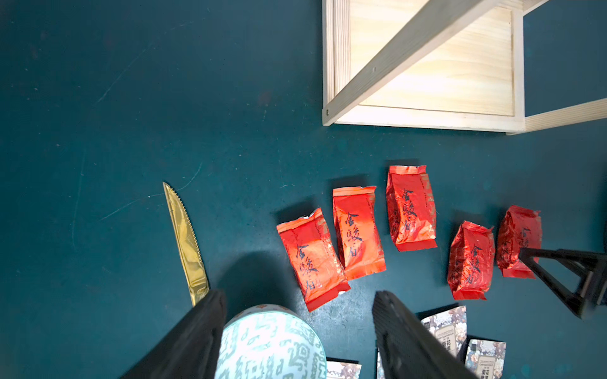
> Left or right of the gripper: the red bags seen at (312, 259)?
right
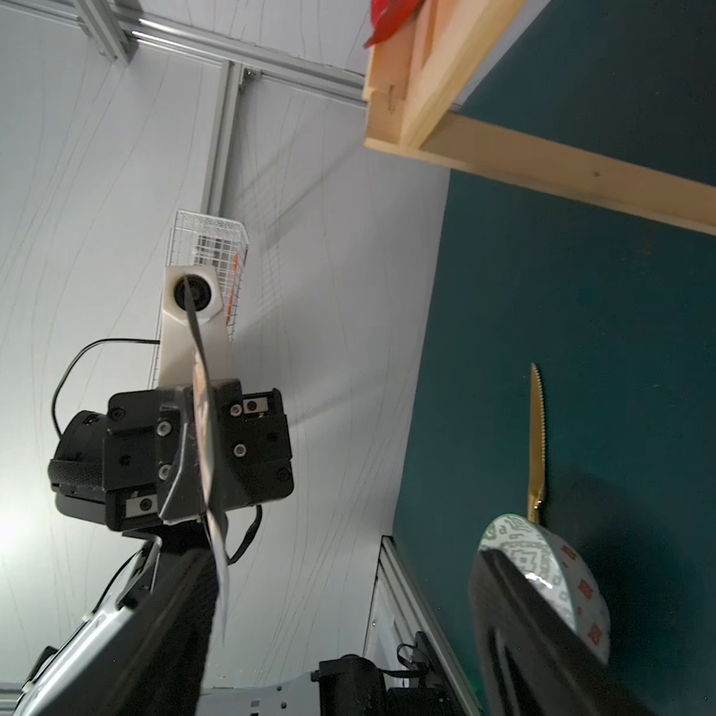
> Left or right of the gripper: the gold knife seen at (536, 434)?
right
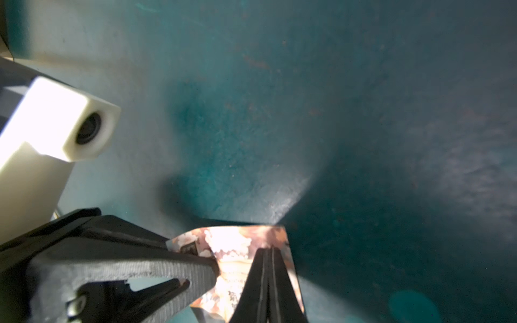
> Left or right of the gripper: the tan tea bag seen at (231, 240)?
left
